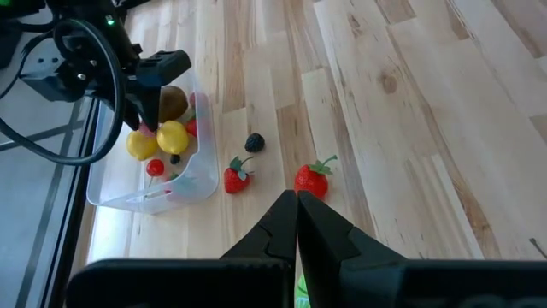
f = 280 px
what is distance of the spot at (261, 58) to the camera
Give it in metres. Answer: about 0.439 m
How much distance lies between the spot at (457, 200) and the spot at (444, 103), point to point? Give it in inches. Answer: about 4.6 in
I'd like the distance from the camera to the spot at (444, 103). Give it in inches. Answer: about 12.6 in
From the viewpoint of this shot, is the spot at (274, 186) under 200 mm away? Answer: no
